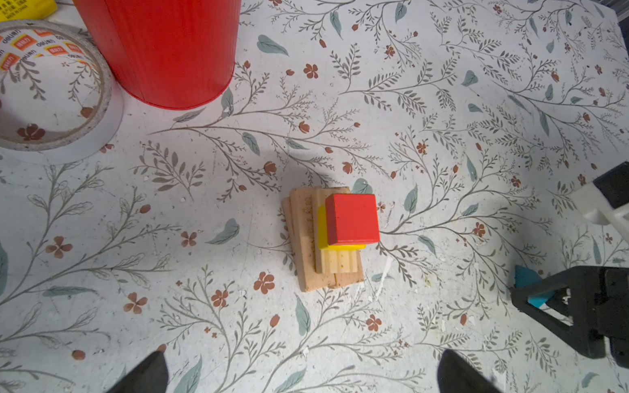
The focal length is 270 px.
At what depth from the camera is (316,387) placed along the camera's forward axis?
0.705 ft

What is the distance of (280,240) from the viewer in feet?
0.769

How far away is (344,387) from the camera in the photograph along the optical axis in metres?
0.222

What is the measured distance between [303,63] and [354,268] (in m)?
0.199

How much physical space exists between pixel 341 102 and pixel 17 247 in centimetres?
28.3

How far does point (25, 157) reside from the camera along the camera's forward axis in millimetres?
177

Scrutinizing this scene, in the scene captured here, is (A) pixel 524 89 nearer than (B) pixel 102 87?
No

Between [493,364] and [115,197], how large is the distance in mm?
373

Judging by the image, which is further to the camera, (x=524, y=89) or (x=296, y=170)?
(x=524, y=89)

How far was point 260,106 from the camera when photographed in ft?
0.849

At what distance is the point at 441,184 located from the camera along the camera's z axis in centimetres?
31.0

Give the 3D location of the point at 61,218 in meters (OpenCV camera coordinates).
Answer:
(-0.180, 0.015, 0.185)

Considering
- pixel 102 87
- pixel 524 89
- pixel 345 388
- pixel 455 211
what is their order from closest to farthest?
pixel 102 87 → pixel 345 388 → pixel 455 211 → pixel 524 89

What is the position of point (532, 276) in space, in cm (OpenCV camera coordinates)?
(24.2, 8.4, 31.2)

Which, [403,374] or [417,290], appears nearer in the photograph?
[403,374]

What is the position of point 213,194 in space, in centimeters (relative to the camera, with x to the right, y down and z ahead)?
(-8.5, -0.2, 22.5)

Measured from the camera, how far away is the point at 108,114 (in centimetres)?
19.2

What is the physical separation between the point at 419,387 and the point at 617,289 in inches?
6.58

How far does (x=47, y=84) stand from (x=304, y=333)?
0.886 ft

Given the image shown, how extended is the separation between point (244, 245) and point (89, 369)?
12.6cm

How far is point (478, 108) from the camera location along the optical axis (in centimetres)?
36.0

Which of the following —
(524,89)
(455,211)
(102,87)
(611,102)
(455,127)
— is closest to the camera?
(102,87)

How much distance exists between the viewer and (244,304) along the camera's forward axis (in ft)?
0.696
